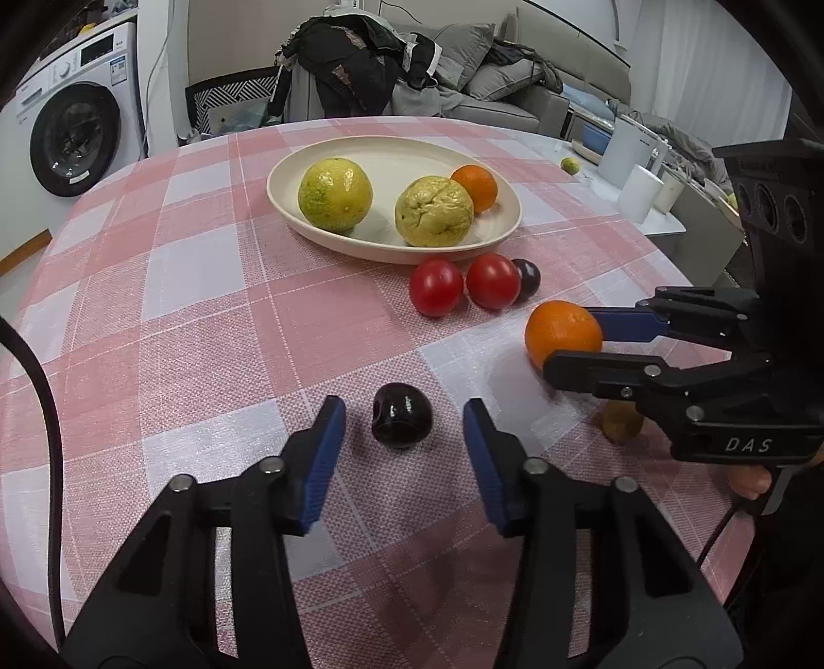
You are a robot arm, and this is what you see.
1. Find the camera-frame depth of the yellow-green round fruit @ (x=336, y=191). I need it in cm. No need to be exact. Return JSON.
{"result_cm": 17}
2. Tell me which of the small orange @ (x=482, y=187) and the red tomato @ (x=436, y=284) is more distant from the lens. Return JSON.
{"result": "small orange"}
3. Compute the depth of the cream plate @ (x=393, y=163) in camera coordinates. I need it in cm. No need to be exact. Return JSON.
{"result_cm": 28}
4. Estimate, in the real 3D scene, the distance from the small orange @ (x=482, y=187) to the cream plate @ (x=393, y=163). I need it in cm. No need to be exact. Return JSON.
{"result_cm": 11}
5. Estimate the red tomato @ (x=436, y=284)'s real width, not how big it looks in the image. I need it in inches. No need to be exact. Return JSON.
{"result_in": 1}
